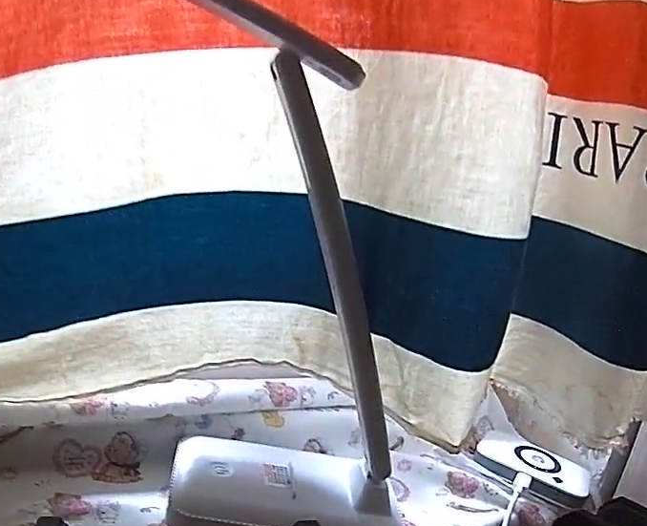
The camera sees the spot at (203, 180) at a depth of 30.4 cm.
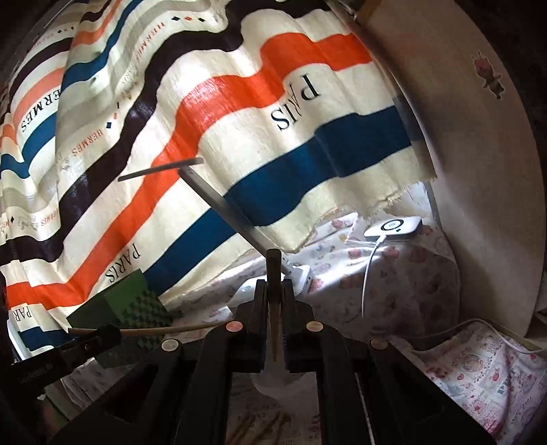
The camera sees the spot at (411, 232) at a depth of 25.9 cm.
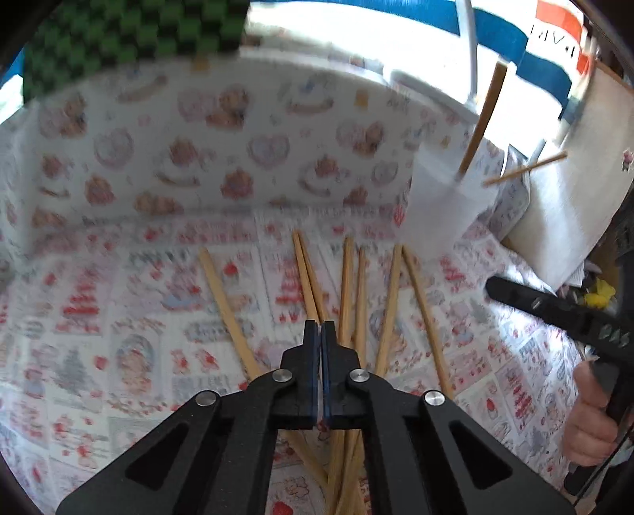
The camera sees the spot at (167, 324) at a depth of 13.3 cm.
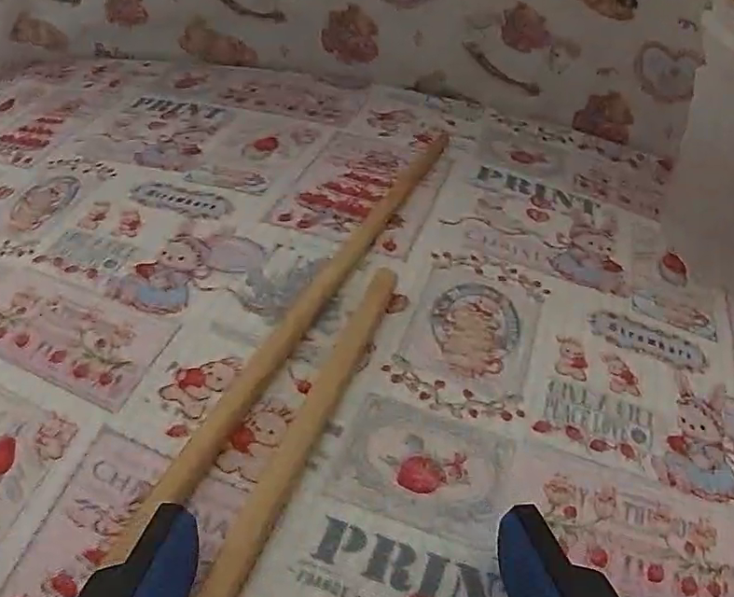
The camera sees the spot at (449, 38) at a depth of 25.6 cm.
